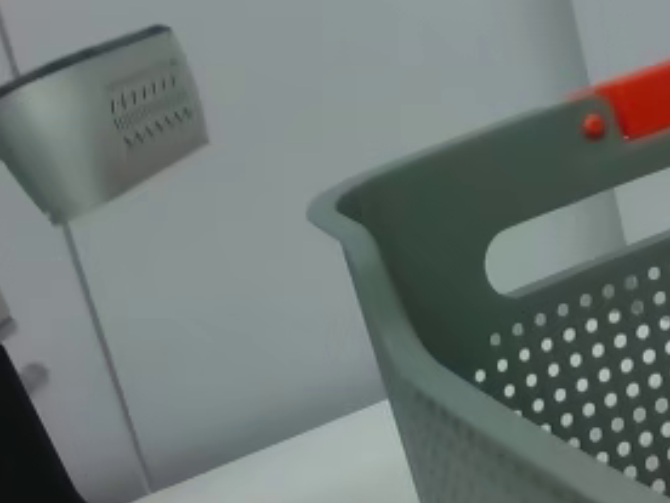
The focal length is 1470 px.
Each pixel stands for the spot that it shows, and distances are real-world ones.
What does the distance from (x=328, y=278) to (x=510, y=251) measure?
0.348 feet

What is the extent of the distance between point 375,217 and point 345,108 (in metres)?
0.304

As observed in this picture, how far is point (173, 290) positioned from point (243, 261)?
0.138ft

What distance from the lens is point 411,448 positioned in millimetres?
478

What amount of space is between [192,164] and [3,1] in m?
0.131

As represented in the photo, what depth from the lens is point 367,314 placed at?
0.462 metres

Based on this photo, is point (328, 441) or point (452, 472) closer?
point (452, 472)

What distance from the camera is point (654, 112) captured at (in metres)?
0.558

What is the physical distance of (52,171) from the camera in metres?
0.456

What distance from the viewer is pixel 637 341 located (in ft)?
1.861

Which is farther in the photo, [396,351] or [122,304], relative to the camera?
[122,304]

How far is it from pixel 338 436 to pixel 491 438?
0.439 meters

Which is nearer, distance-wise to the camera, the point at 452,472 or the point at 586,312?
the point at 452,472

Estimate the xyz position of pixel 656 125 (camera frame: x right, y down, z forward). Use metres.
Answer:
(0.123, -0.048, 0.558)

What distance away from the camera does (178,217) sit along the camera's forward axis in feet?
2.625

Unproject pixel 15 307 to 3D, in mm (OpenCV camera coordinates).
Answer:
(-170, 30, 786)

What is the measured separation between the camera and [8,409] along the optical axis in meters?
0.459

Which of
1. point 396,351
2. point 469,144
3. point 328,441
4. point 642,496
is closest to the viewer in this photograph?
point 642,496

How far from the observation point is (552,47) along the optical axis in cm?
82.8

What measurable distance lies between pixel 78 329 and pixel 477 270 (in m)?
0.326

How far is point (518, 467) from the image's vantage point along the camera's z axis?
37.8 centimetres

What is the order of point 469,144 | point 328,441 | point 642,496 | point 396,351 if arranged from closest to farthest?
point 642,496 → point 396,351 → point 469,144 → point 328,441

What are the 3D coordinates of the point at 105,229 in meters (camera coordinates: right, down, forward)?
(-0.124, -0.012, 0.791)
